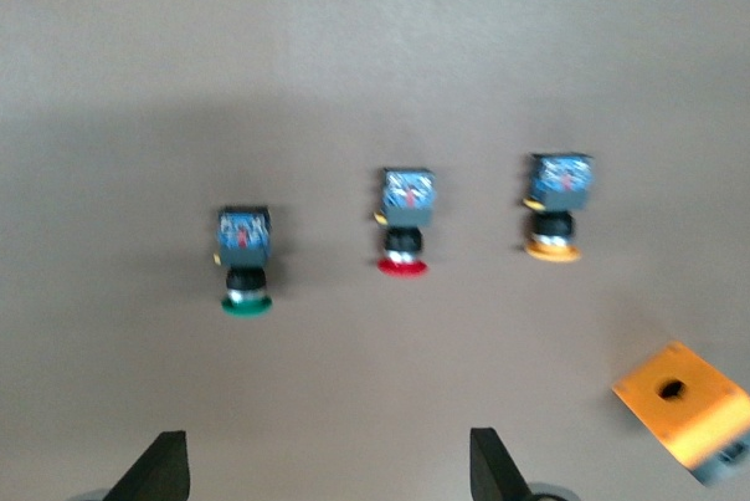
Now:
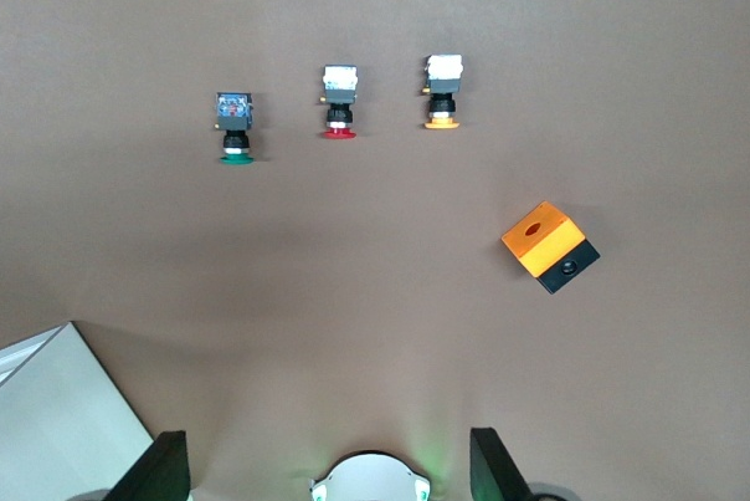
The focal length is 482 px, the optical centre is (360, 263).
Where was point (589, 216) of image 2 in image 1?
[735, 357]
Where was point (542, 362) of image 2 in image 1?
out of view
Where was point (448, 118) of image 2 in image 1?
[565, 246]
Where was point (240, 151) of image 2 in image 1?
[252, 295]
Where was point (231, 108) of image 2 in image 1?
[240, 236]
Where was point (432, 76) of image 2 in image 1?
[545, 186]
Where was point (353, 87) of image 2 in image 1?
[428, 204]
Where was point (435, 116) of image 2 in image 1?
[544, 241]
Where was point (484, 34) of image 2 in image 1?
[616, 121]
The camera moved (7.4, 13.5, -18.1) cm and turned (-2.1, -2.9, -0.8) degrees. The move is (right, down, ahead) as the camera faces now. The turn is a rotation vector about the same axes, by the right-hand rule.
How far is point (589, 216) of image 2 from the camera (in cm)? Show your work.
Same point in image 1: (735, 357)
Lens distortion: small
Corrected for the turn = (735, 357) rotated by (2.1, 2.9, 0.8) degrees = (772, 348)
Parallax in x = 772 - 589 = 183 px
Pixels from centre = 772 - 360 = 412 px
Depth = (focal length · move right - pixels from centre · move ahead) / parallax = (482 · 7.4 - 412 · (-18.1)) / 183 = (3566.8 - (-7457.2)) / 183 = 11024 / 183 = 60.2 cm
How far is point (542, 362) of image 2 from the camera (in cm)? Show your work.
Same point in image 1: out of view, so can't triangulate
Depth ≈ 69.1 cm
